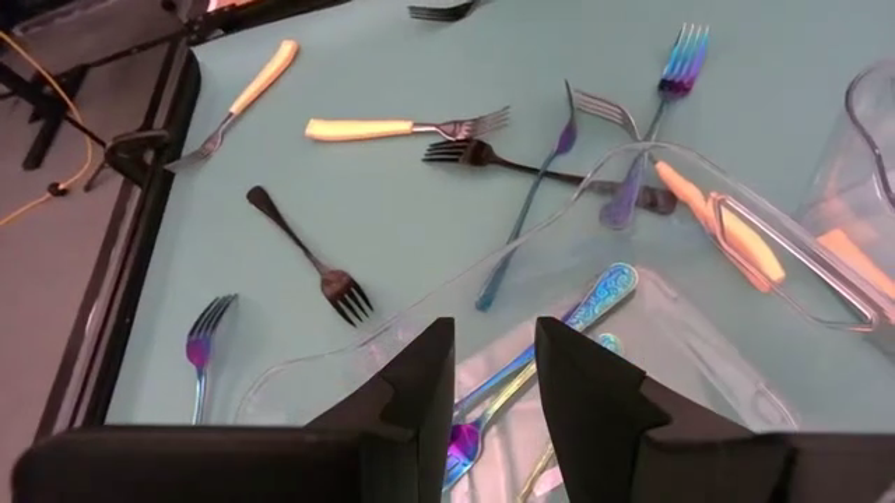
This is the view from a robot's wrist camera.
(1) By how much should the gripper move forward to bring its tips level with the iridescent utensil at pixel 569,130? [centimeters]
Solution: 28.2 centimeters
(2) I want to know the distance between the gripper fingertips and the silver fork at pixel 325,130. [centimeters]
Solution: 37.3 centimeters
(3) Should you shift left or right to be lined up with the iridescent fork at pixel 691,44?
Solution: right
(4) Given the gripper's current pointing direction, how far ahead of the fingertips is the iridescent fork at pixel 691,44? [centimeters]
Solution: 30.8 centimeters
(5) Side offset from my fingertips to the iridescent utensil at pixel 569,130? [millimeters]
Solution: 84 millimeters to the right
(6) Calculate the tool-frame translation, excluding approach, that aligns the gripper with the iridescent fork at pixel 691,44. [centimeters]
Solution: 18.4 centimeters to the right, 9.4 centimeters up
